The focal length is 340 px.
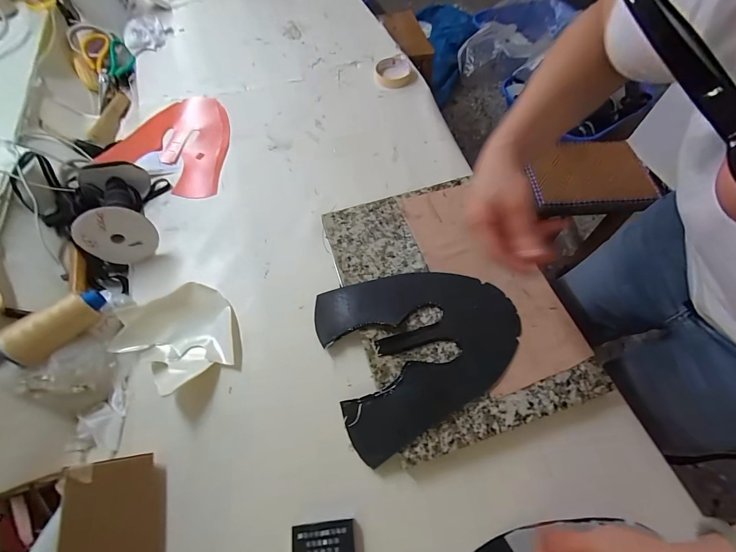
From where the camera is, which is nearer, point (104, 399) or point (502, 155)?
point (502, 155)

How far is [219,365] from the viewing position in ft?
1.464

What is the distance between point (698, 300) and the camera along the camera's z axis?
0.391 m

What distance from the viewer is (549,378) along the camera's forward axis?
0.419 metres

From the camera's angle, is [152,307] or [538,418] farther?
[152,307]

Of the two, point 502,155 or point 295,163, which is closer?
point 502,155

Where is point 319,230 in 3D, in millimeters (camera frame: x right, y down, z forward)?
(-81, -76, 558)

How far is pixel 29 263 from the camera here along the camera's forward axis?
484 millimetres

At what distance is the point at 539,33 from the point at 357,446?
8.915ft

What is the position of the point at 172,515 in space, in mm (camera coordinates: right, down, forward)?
(-226, 278, 388)

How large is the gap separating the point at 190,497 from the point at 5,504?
176mm

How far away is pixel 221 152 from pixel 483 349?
0.597 metres

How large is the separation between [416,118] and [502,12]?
2027 mm

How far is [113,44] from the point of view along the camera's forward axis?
80.2cm

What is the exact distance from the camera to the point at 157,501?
0.389 m

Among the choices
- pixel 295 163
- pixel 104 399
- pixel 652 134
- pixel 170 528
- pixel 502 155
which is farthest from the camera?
pixel 652 134

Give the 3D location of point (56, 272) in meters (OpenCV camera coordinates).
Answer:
(-0.470, -0.006, 0.506)

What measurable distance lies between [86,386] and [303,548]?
13.58 inches

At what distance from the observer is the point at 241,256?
545 mm

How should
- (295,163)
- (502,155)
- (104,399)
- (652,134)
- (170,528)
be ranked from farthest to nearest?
1. (652,134)
2. (295,163)
3. (104,399)
4. (170,528)
5. (502,155)

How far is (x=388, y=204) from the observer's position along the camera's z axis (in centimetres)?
55.7

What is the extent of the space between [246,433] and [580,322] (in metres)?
0.611

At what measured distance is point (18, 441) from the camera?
0.404 m
